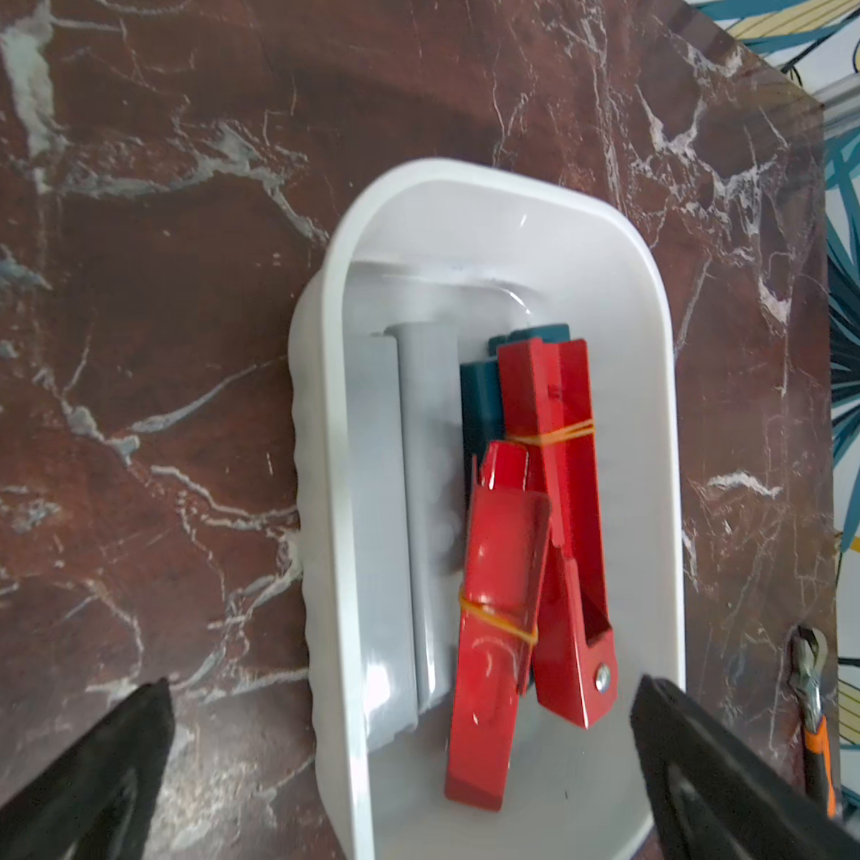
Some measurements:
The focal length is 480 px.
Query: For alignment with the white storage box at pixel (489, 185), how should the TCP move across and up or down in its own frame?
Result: Shift 2.9 cm right and 8.3 cm up.
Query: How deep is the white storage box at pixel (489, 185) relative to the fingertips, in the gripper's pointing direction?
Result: 11.0 cm along the approach axis.
